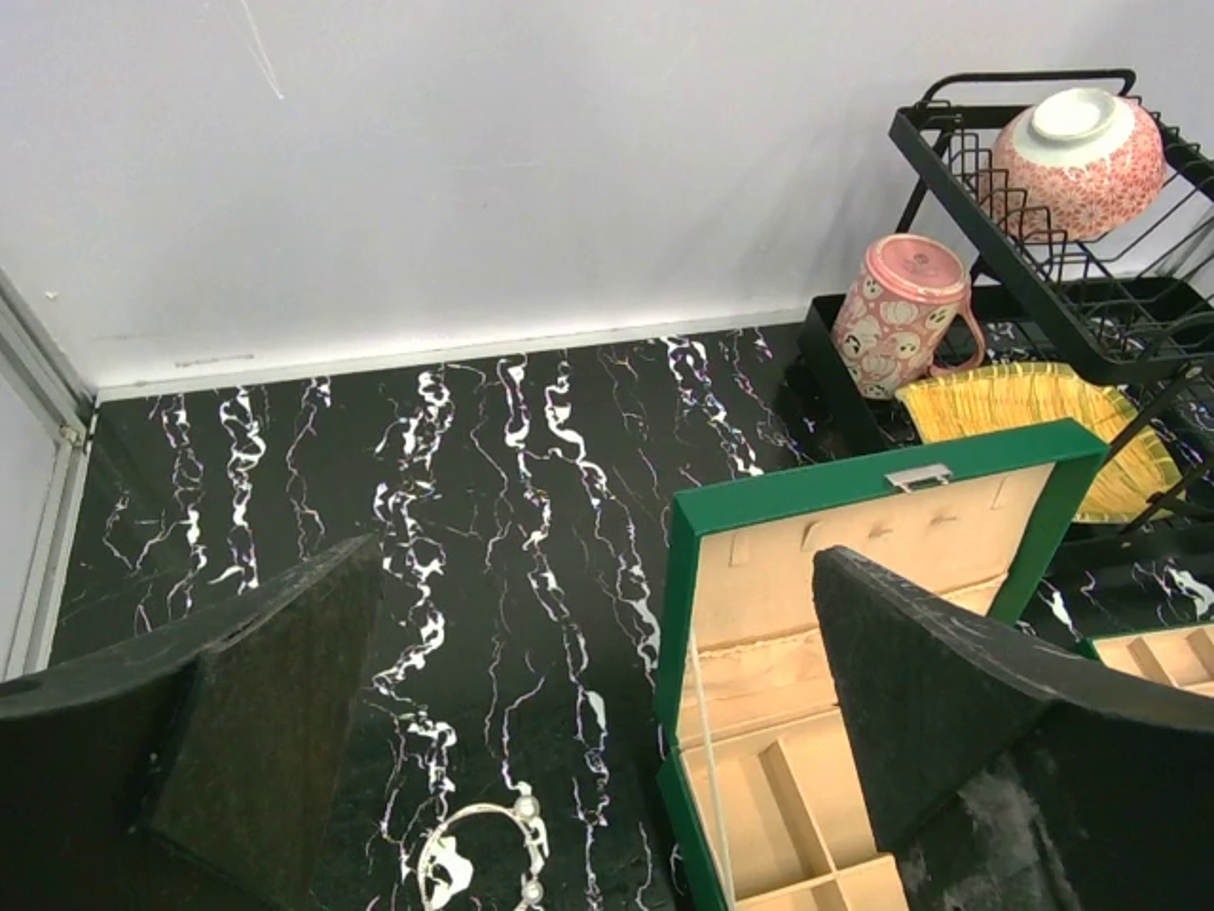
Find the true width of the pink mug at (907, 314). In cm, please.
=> 11.3 cm
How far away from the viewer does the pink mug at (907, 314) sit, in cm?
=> 58.3 cm
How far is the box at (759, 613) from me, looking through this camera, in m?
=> 0.405 m
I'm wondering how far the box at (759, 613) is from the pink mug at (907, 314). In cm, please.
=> 30.9 cm
